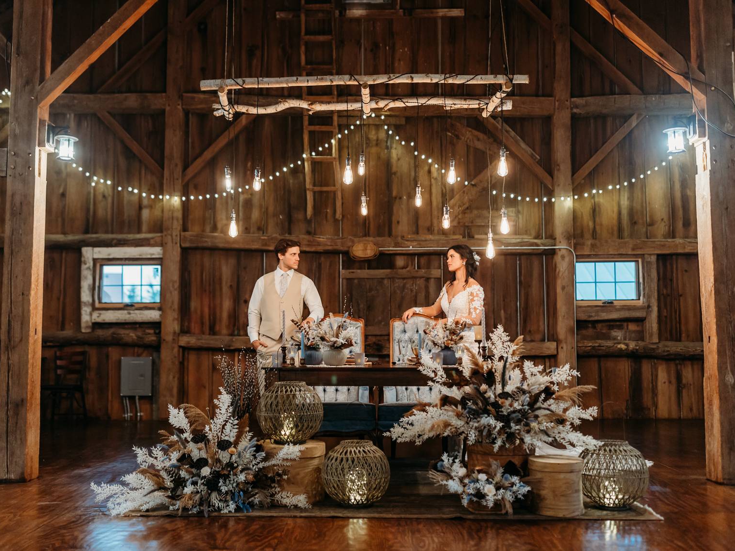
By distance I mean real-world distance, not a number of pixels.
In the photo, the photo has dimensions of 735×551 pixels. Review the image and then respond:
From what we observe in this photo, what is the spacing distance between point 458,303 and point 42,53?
372 cm

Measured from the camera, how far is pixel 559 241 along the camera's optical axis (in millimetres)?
7952

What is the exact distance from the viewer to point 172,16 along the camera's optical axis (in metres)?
8.13

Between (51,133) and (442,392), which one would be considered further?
(51,133)

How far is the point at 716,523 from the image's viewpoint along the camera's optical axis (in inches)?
144

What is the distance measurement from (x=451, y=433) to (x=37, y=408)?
310cm

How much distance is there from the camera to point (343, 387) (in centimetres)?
572

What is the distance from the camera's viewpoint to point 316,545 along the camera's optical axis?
10.7 feet

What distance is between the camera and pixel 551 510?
3.73 meters

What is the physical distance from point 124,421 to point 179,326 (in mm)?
1233

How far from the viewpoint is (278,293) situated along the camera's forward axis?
6192 millimetres

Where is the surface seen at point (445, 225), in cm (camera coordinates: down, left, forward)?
(-46, -73, 656)

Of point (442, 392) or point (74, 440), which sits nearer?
point (442, 392)

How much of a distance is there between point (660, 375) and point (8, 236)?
22.3 ft

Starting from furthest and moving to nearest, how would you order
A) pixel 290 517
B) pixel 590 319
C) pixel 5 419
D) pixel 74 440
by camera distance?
pixel 590 319, pixel 74 440, pixel 5 419, pixel 290 517

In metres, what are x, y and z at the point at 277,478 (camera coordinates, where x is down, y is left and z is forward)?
(1.15, 0.51, 3.96)

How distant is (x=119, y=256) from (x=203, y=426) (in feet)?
14.4

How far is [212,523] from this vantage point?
3.69 m

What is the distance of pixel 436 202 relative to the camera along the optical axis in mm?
8148

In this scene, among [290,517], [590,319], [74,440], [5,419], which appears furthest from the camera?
[590,319]

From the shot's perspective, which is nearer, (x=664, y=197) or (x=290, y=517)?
(x=290, y=517)

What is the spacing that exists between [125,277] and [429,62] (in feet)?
14.3

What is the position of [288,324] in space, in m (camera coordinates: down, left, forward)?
(0.43, 0.69, 6.14)
